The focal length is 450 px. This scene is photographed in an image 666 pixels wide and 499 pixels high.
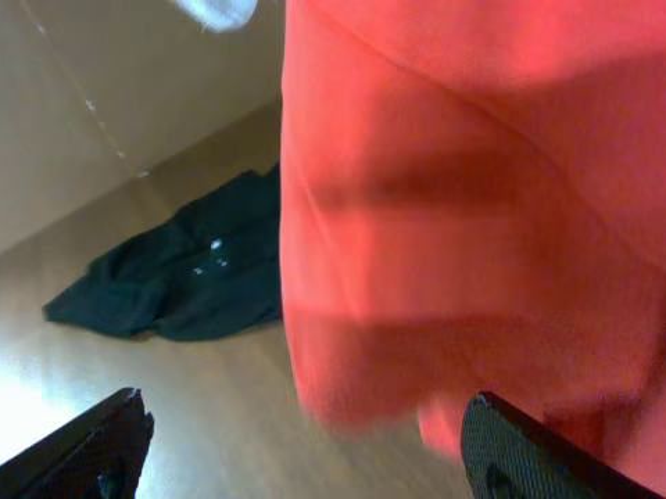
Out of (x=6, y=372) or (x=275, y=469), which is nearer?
(x=275, y=469)

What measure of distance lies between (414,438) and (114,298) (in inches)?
16.10

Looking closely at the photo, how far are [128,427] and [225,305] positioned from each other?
447 millimetres

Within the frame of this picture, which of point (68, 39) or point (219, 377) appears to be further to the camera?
point (68, 39)

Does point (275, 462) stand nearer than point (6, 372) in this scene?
Yes

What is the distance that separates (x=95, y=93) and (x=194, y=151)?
0.192 m

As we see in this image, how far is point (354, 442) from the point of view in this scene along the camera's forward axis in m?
0.394

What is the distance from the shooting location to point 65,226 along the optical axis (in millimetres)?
756

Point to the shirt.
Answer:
[516,208]

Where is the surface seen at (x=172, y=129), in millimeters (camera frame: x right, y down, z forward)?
(-301, -225, 825)

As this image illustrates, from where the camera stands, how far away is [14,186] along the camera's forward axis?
71.7 centimetres

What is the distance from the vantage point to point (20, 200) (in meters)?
0.732

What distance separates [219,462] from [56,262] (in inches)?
18.61

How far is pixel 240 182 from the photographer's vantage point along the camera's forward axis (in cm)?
66.8

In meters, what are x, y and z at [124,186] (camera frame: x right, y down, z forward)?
(-0.386, -0.117, 0.806)

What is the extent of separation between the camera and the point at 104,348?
536mm

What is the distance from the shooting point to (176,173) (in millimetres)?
793

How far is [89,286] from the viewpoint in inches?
23.75
